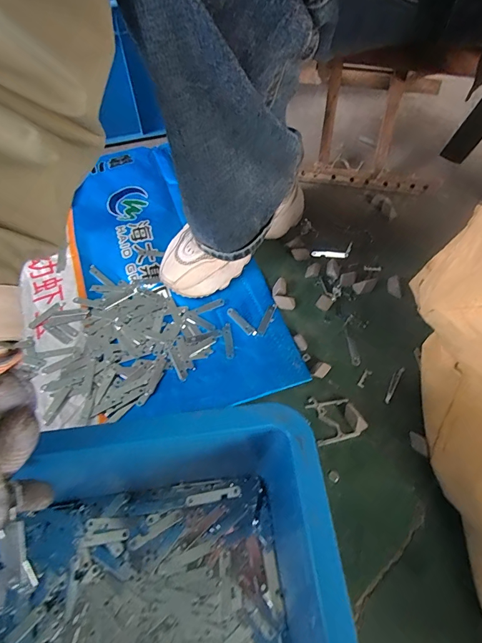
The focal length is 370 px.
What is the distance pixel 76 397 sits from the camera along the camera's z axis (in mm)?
462

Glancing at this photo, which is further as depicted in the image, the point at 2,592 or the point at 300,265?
the point at 300,265

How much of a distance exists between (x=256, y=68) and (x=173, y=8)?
0.062m

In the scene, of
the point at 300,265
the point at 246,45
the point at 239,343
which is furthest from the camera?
the point at 300,265

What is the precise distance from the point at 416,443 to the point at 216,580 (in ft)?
0.857

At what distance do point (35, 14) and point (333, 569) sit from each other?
0.331 meters

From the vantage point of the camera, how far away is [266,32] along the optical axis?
22.1cm

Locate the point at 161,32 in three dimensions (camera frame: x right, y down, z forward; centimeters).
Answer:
(-4.7, -16.9, 21.8)

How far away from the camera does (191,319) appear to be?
51.6 cm

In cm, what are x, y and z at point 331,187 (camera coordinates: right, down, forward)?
(15.6, -23.2, 64.5)

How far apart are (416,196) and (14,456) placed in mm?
667

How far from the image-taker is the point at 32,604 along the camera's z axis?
1.072 feet

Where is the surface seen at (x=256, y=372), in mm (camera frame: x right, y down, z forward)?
(19, 64, 465)

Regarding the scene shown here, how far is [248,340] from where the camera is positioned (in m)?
0.496

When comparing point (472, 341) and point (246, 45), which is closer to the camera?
point (246, 45)

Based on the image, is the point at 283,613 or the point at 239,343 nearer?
the point at 283,613

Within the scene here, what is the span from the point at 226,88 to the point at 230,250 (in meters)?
0.209

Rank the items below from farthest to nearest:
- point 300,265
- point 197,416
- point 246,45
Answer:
point 300,265 > point 197,416 > point 246,45

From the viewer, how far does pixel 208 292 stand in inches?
20.82

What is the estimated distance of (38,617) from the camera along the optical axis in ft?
1.057

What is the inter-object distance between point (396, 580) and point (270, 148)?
17.42 inches

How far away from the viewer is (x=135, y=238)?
577 mm

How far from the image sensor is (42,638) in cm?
31.4
